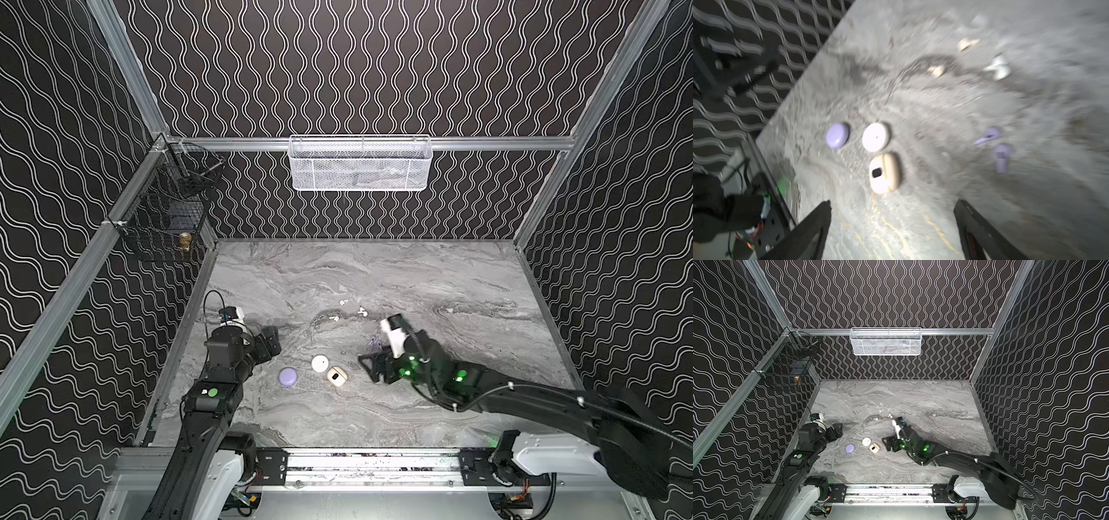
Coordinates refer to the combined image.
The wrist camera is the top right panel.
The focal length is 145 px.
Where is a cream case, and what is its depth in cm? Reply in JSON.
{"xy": [885, 172], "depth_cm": 21.5}
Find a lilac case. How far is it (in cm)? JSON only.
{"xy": [837, 135], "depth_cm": 28.6}
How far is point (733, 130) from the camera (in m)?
0.46
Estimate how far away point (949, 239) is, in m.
0.17
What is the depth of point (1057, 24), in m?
0.21
